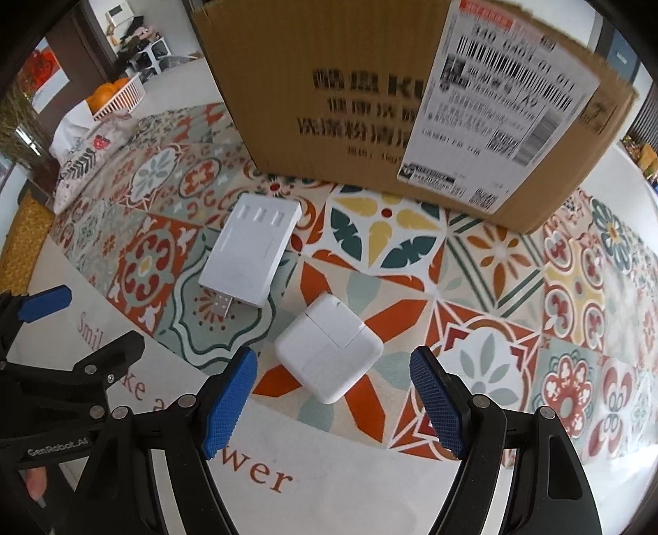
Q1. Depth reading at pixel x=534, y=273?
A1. 15.1cm

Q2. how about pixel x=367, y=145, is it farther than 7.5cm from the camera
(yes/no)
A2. yes

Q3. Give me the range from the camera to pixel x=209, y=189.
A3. 20.6cm

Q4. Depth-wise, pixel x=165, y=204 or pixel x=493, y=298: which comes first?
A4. pixel x=493, y=298

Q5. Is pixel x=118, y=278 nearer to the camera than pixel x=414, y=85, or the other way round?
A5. pixel x=414, y=85

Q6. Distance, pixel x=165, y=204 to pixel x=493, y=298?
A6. 30.3cm

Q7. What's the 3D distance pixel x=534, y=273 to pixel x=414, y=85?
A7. 15.9cm

